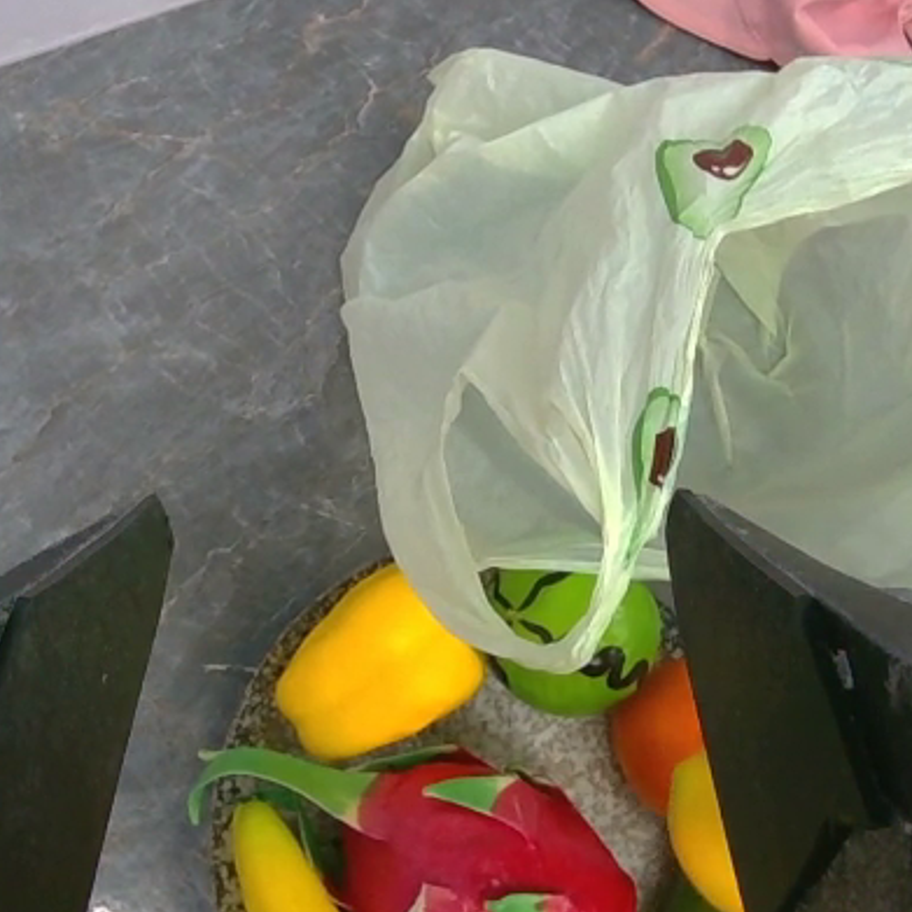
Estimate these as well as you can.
Could you estimate how far the orange near 656,728 is from the camera?
A: 41.4 cm
B: 25.2 cm
-> A
what sideways move puts the gripper in line with the yellow fruit near 367,658?
A: 2.3 cm to the right
B: 2.3 cm to the left
-> B
What's the distance from my viewpoint to the yellow fruit near 367,658?
A: 178.6 cm
B: 17.7 cm
C: 38.3 cm
D: 82.7 cm
-> C
Would the gripper have to move left or right to meet the orange near 656,728?
A: right
B: left
-> A
